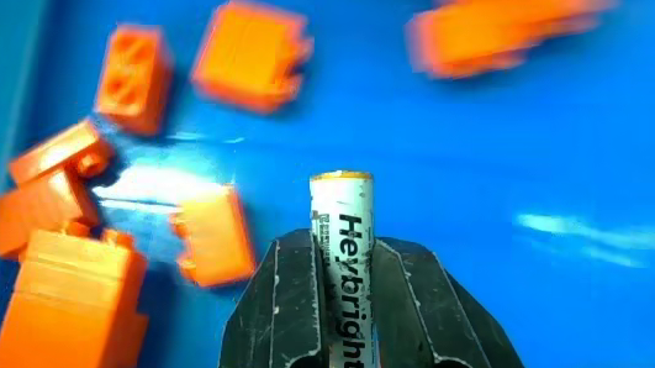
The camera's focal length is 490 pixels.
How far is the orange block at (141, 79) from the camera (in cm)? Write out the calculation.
Actual size ~ 2.3 cm
Endpoints: (102, 72), (169, 85)
Size in the image = sqrt((169 - 102)**2 + (85 - 72)**2) = 68 px
Distance = focal length * actual size / size in the image = 490 * 2.3 / 68 = 16.6 cm
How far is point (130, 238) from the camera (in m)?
0.15
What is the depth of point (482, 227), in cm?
17.2
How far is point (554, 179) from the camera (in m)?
0.18
